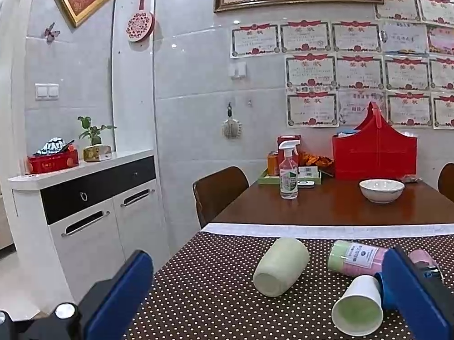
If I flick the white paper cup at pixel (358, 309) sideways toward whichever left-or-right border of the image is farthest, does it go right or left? left
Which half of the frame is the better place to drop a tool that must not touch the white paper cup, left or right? left
